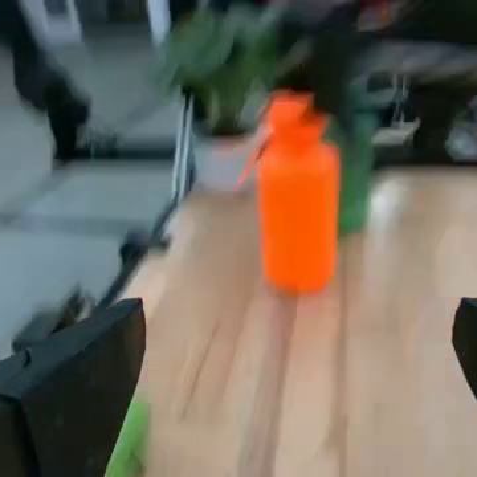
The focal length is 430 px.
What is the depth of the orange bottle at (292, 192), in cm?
39.2
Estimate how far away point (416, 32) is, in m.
0.21
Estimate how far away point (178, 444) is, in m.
0.30
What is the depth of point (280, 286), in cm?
44.3
